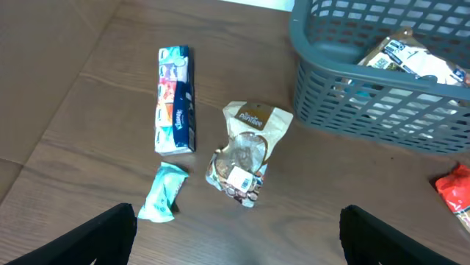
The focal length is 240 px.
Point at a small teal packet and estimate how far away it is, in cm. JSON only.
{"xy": [170, 177], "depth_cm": 47.9}
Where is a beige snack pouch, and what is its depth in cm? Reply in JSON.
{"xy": [258, 121], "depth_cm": 50.9}
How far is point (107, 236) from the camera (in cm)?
7.7
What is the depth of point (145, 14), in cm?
70.6
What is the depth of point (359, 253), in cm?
8.2
